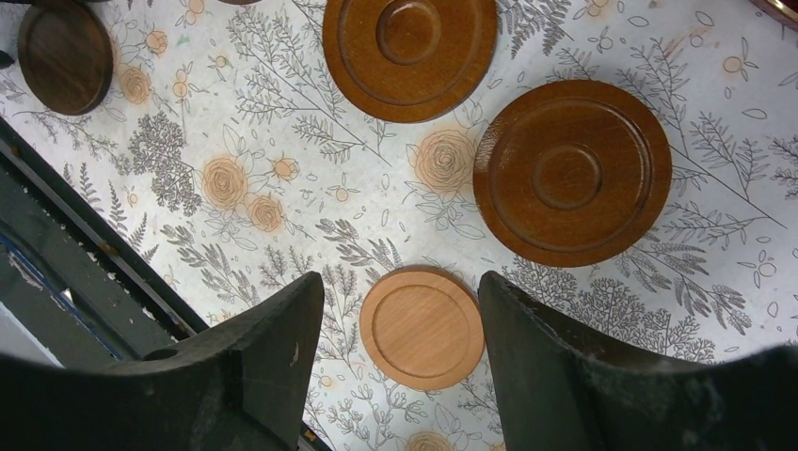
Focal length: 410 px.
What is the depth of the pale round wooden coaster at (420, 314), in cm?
29.7
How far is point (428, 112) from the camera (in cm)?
25.2
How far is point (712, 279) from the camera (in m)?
0.237
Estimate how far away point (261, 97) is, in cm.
29.0
